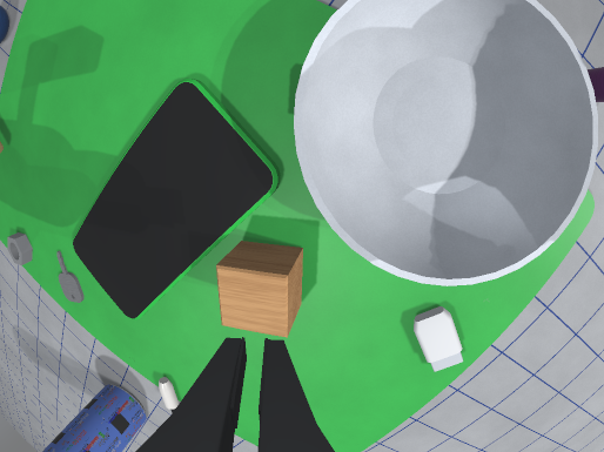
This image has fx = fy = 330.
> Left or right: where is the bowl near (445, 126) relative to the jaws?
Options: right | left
right
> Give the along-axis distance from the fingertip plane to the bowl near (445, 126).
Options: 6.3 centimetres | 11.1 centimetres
6.3 centimetres
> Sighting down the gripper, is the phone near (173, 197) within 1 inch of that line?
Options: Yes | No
No
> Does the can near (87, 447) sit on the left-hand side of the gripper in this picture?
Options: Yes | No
Yes
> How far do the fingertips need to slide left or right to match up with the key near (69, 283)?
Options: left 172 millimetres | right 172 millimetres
left 172 millimetres
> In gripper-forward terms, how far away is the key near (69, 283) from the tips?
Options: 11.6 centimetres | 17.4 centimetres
11.6 centimetres
